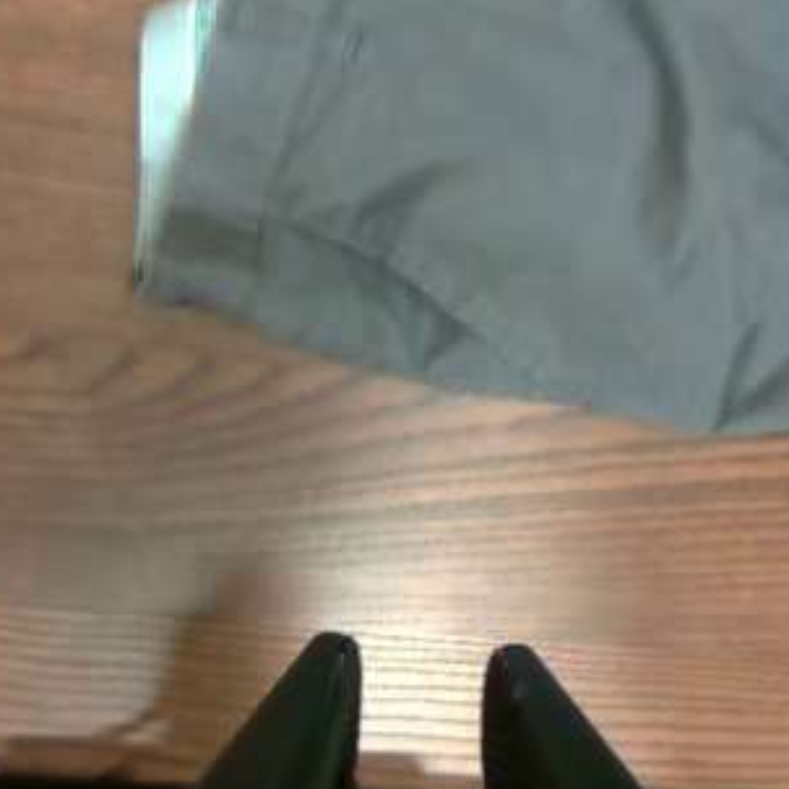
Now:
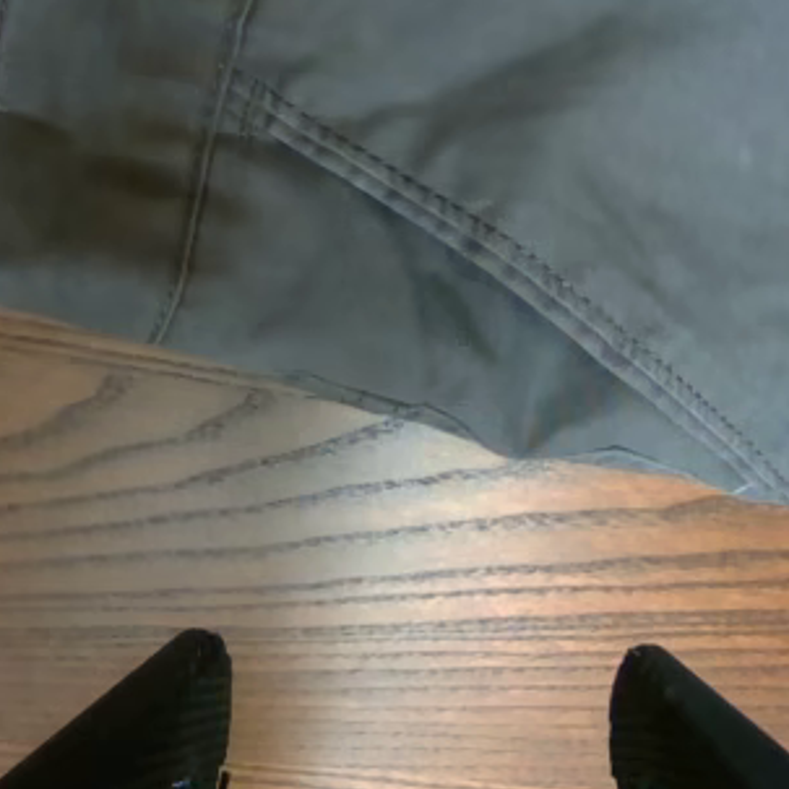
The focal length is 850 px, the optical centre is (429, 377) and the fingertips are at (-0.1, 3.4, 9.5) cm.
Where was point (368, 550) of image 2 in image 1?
[344, 459]
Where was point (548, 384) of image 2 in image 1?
[428, 336]
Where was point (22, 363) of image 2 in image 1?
[157, 353]
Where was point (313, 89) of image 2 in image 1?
[309, 198]
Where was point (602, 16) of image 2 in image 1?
[427, 164]
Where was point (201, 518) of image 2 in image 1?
[248, 443]
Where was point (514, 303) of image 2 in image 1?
[406, 289]
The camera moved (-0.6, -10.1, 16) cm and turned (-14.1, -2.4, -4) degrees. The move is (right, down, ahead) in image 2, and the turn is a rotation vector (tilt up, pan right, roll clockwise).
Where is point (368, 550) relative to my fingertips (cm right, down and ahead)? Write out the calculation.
In image 1: (344, 459)
Lens distortion: small
Without the rotation = (344, 459) rotated by (14.1, 2.4, 4) degrees = (381, 244)
Parallax in y = 244 − 550 = -306 px
Pixels from centre = 244 − 377 = -133 px
Depth = (focal length × move down − pixels from centre × move ahead) / parallax = (850 × (-10.1) − (-133) × 16) / (-306) = (-8585 − (-2128)) / (-306) = -6457 / (-306) = 21.1 cm
Right of the camera = (x − centre x) × depth / focal length = (368 − 429) × 21.1 / 850 = -1.5 cm
Down from the camera = (y − centre y) × depth / focal length = (550 − 377) × 21.1 / 850 = 4.3 cm
Offset = (right, down, depth) − fingertips = (-1.5, 4.3, 21.1) − (-0.1, 3.4, 9.5) = (-1.4, 0.9, 11.6) cm
Between the fingers? no
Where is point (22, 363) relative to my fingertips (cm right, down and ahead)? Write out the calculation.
In image 1: (157, 353)
Lens distortion: small
Without the rotation = (157, 353) rotated by (14.1, 2.4, 4) degrees = (196, 121)
Parallax in y = 121 − 363 = -242 px
Pixels from centre = 121 − 377 = -256 px
Depth = (focal length × move down − pixels from centre × move ahead) / parallax = (850 × (-10.1) − (-256) × 16) / (-242) = (-8585 − (-4096)) / (-242) = -4489 / (-242) = 18.5 cm
Right of the camera = (x − centre x) × depth / focal length = (22 − 429) × 18.5 / 850 = -8.9 cm
Down from the camera = (y − centre y) × depth / focal length = (363 − 377) × 18.5 / 850 = -0.3 cm
Offset = (right, down, depth) − fingertips = (-8.9, -0.3, 18.5) − (-0.1, 3.4, 9.5) = (-8.8, -3.7, 9.0) cm
Between the fingers? no
